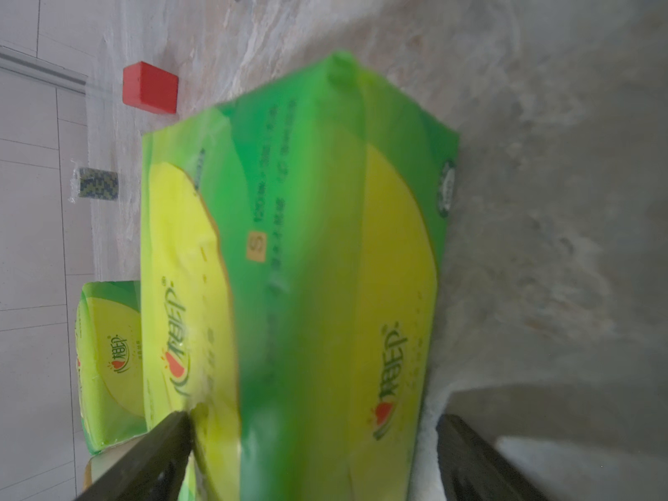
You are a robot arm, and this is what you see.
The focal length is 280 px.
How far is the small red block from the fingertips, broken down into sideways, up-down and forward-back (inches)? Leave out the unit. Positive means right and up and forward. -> [-5.5, +4.3, +8.4]
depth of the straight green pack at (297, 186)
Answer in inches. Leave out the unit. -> 2.3
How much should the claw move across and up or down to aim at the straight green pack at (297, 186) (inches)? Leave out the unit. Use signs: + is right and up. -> [-0.1, +3.0]
